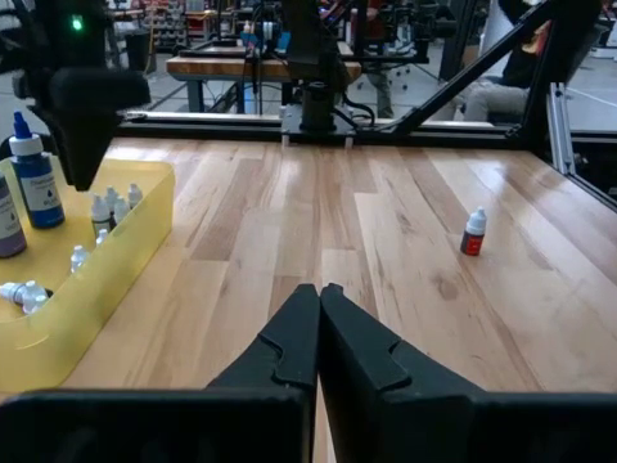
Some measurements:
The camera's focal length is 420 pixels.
is point column 70, row 382 behind the translucent yellow tray at column 116, row 245 depth-wise
Return a boolean. Answer: False
Can you tell me whether point column 464, row 81 or point column 492, row 346 is closer to the camera? Answer: point column 492, row 346
Find the depth of point column 539, row 59. I need it in cm. Leave out the unit. Answer: 71.6
How far off is point column 463, row 79 from whoever took this picture (cm)? Leave out the unit. Answer: 73.5
distance camera point column 288, row 317
I need it in cm. Leave out the unit. Answer: 8.4
